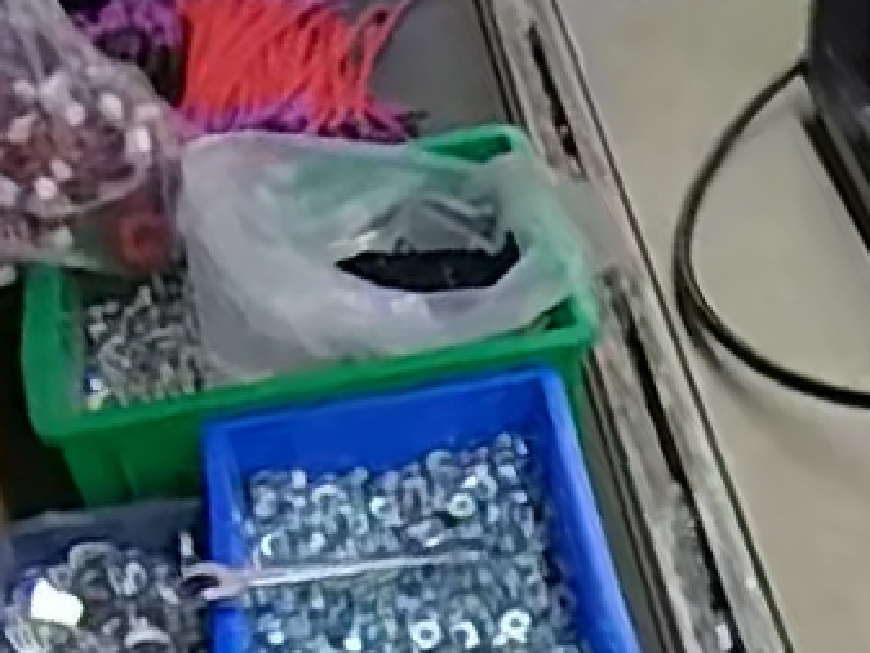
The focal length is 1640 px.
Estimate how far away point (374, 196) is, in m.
0.69
